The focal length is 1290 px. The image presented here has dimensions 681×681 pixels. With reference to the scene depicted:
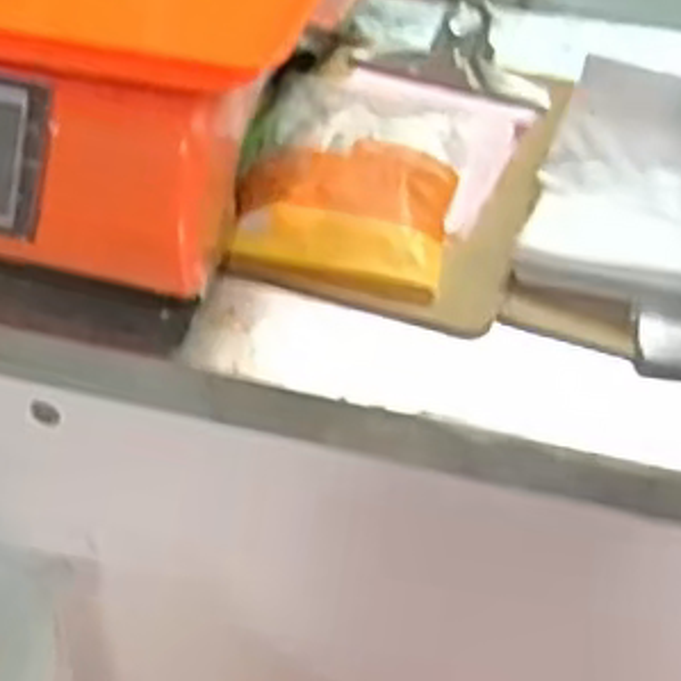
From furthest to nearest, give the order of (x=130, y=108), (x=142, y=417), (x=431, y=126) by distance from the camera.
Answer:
(x=431, y=126), (x=142, y=417), (x=130, y=108)

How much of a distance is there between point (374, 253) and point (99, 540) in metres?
0.205

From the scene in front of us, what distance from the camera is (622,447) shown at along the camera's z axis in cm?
52.5

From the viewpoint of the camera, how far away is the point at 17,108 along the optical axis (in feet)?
1.769

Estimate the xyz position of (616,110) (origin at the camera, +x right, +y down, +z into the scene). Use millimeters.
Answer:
(132, -111, 619)

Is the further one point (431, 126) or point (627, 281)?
point (431, 126)

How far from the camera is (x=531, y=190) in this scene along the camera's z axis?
0.612 metres

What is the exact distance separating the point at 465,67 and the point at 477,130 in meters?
0.060

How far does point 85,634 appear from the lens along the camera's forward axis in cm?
67.6

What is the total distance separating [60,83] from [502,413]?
0.229 m

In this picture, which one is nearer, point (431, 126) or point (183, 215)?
point (183, 215)

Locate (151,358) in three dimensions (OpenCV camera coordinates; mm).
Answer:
(-82, 8, 559)

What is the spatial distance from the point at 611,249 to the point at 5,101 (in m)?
0.274

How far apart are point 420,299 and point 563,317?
62 millimetres

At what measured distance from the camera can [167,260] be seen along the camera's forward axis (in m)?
0.533

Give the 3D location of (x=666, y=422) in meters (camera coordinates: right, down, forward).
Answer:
(0.130, 0.032, 0.530)

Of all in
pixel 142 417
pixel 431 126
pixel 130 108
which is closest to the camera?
pixel 130 108

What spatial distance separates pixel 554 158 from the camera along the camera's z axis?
618 mm

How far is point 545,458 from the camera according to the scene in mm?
525

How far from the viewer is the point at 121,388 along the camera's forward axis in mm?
570

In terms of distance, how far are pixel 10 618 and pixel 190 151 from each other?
0.219 meters

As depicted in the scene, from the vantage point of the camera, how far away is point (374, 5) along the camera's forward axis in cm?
75.6

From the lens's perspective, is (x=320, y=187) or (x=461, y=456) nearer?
(x=461, y=456)
